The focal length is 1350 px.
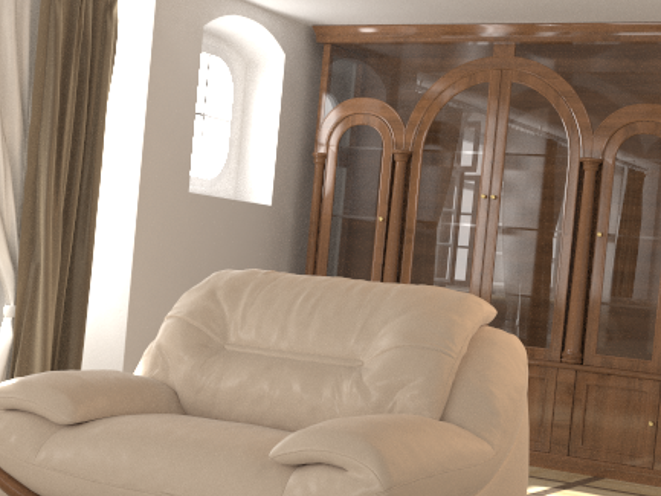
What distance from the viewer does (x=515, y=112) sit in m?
7.21

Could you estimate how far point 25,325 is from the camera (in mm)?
6106

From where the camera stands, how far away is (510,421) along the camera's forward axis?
3707mm

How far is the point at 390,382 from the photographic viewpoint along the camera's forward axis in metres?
3.64

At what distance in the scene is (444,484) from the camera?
3.31 metres

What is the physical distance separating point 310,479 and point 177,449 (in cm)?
40

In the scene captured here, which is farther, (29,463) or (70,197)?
(70,197)

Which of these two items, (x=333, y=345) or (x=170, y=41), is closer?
(x=333, y=345)

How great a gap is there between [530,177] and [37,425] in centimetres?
410

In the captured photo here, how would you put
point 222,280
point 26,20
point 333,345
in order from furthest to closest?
point 26,20 → point 222,280 → point 333,345

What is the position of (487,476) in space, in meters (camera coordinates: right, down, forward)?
(0.42, 0.61, 3.56)

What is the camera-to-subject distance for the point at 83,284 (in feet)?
21.0

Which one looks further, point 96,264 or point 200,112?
point 200,112

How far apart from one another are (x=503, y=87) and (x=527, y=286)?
1.07m

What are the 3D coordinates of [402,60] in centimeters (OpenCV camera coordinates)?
(40, -104, 757)

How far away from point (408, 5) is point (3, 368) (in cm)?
274

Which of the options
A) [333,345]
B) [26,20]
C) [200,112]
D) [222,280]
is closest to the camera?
[333,345]

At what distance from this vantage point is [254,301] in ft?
13.2

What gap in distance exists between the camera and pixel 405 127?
7.53 metres

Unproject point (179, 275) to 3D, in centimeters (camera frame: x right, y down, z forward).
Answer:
(-78, 14, 695)

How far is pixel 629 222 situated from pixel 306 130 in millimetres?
2043

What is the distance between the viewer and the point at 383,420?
330 cm

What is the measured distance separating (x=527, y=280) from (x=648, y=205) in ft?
2.43
